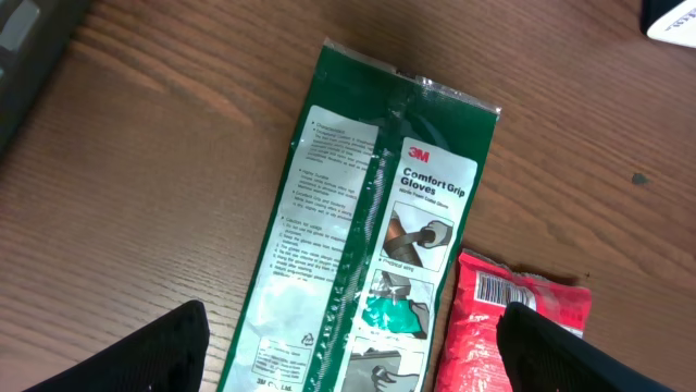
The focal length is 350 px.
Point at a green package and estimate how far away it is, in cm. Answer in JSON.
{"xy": [389, 143], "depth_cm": 24.7}
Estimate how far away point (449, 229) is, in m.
0.254
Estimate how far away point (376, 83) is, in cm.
24.8
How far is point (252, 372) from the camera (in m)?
0.225
